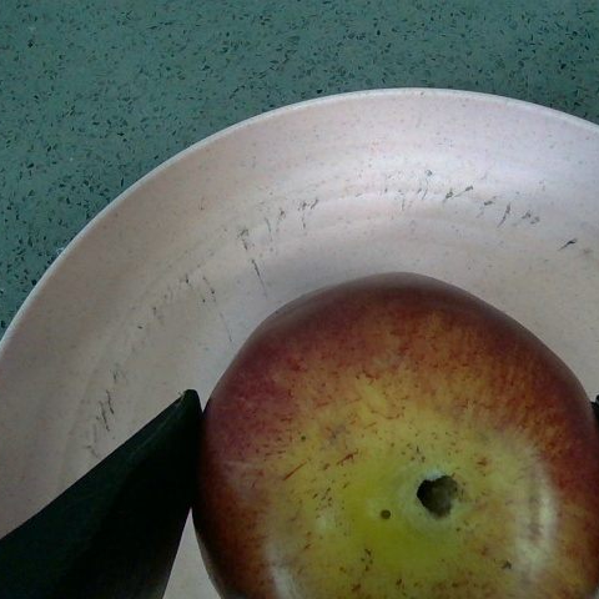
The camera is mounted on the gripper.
Question: how far to the plate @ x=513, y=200 from the fingertips
Answer: Approx. 3.5 inches

Question: Looking at this frame, how far are the fingertips from the apple?
Answer: Approx. 1.3 inches

